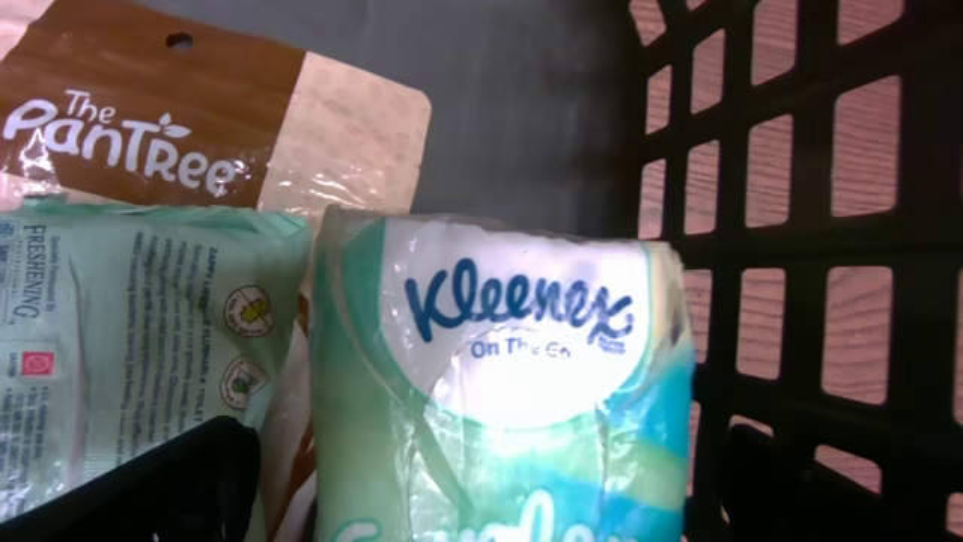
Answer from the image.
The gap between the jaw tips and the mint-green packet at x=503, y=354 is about 4.2 centimetres.
